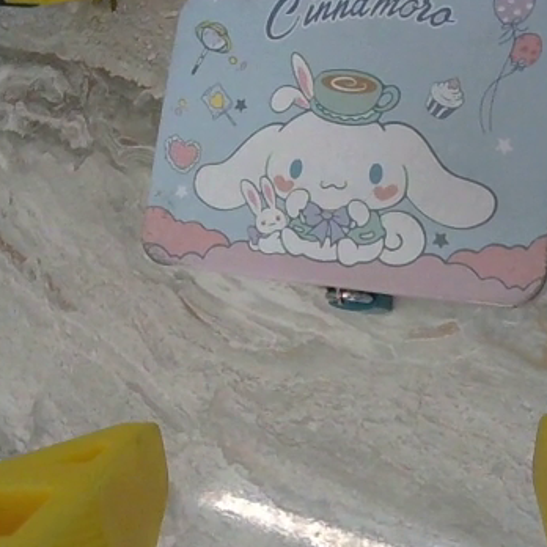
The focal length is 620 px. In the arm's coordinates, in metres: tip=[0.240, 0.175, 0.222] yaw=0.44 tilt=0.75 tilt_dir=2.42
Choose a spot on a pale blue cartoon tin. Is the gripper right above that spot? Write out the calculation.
Pale blue cartoon tin: pixel (360, 129)
Spot straight below the gripper: (503, 382)
Error right in the picture ~ -0.041 m
Error up in the picture ~ 0.100 m
Picture right, in the arm's axes = (cos(yaw), sin(yaw)) = (cos(0.44), sin(0.44)) = (0.905, 0.426)
Picture up, in the arm's axes = (-sin(yaw), cos(yaw)) = (-0.426, 0.905)
Move = error right * picture right + error up * picture up = -0.041 * (0.905, 0.426) + 0.100 * (-0.426, 0.905) = (-0.080, 0.073) m
Goal = tip + move = (0.240, 0.175) + (-0.080, 0.073) = (0.160, 0.248) m
Length of the move = sqrt((-0.080)**2 + 0.073**2) = 0.108 m
Lined up (within 0.02 m)? 0.108 >= 0.02, so no
